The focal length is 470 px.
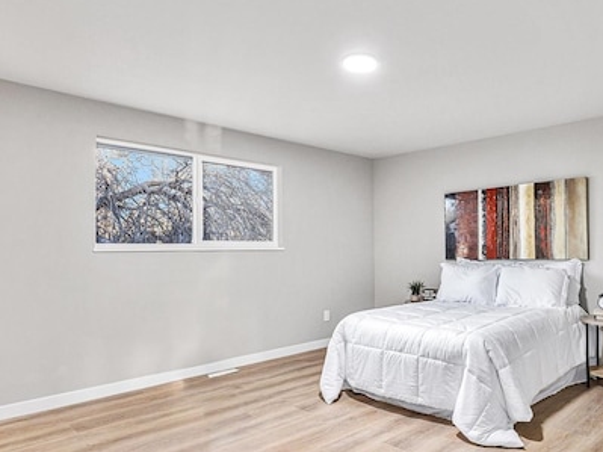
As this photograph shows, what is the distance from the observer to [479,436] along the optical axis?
2.66 meters

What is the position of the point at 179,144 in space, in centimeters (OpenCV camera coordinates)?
(-109, -74, 457)

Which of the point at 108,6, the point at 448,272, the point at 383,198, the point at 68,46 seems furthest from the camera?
the point at 383,198

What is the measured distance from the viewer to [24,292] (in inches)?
145

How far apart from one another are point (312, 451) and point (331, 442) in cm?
17

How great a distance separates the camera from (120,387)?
160 inches

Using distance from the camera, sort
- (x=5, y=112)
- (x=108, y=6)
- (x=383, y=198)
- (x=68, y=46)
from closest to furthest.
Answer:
(x=108, y=6)
(x=68, y=46)
(x=5, y=112)
(x=383, y=198)

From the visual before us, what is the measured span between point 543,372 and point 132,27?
3.42m

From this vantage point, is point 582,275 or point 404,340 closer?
point 404,340

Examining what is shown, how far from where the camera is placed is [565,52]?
276 centimetres

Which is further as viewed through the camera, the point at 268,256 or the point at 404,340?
the point at 268,256

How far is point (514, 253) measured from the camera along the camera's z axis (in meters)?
4.56

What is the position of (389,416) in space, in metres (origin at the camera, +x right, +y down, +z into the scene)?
(0.62, 1.34, 3.24)

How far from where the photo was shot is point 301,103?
3985 millimetres

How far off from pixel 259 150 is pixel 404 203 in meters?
1.90

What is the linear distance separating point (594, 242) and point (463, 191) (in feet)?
4.85

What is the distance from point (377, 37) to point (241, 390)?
2914 mm

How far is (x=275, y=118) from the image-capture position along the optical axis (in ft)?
14.6

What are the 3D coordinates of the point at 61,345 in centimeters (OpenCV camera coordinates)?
(-178, 91, 382)

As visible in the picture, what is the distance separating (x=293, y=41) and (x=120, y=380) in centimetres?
302

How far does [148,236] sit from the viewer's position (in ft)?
14.4

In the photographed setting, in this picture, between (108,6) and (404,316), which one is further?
(404,316)

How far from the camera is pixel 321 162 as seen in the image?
18.5ft
